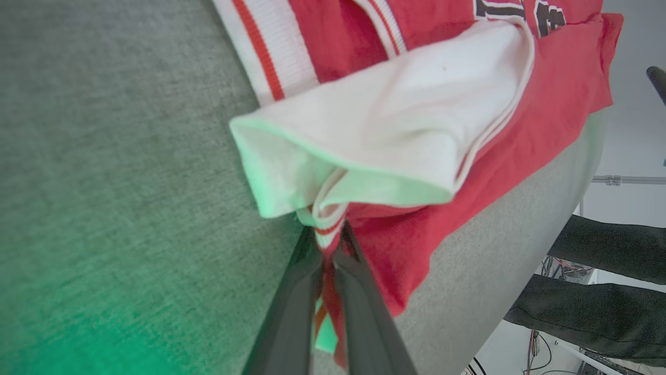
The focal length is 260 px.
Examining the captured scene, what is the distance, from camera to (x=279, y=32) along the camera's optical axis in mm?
76

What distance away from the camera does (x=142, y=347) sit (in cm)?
6.6

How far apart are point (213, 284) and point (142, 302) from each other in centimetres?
1.8

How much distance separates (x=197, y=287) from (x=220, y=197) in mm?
27

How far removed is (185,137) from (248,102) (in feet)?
0.063

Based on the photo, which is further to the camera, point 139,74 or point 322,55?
point 322,55

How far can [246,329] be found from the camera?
0.263 ft

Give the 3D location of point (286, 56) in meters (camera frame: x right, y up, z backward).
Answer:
(-0.014, 0.037, -0.077)

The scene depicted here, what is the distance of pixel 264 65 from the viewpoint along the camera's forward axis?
0.243 feet

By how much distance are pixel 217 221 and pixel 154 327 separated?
0.109 feet

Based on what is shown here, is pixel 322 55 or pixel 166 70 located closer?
pixel 166 70

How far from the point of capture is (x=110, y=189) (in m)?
0.058

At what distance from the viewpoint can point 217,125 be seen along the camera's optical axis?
0.069m

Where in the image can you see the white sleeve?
[416, 120]

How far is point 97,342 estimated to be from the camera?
0.200ft

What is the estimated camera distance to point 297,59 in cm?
7.9

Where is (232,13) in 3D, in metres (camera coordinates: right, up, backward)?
(-0.028, 0.045, -0.069)
